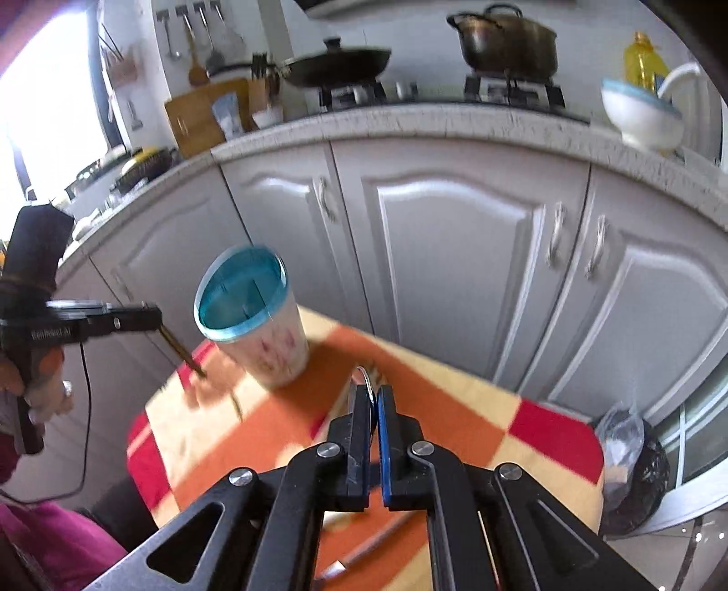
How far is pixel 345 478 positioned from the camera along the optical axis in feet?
0.25

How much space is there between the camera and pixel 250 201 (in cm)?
70.6

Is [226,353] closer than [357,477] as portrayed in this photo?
No

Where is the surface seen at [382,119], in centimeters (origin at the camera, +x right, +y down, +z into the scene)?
(2.4, -30.3, 33.8)

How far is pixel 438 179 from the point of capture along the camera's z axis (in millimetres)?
394

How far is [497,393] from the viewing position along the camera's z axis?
281 millimetres

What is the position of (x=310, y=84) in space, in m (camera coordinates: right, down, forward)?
(-0.149, -0.627, 0.528)

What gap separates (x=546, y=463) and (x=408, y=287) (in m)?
0.47

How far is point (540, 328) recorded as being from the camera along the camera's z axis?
1.557ft

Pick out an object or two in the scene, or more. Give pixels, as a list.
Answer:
- gold utensil (179, 350)

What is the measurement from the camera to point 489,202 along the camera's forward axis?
14.65 inches

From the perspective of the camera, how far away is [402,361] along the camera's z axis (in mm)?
337

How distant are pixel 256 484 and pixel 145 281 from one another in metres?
0.81

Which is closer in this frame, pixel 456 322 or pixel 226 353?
pixel 226 353

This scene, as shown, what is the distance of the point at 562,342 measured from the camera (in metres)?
0.46

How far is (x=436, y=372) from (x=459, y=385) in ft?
0.10

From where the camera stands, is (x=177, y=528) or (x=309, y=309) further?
(x=309, y=309)

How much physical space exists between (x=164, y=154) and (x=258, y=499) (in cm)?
118.1
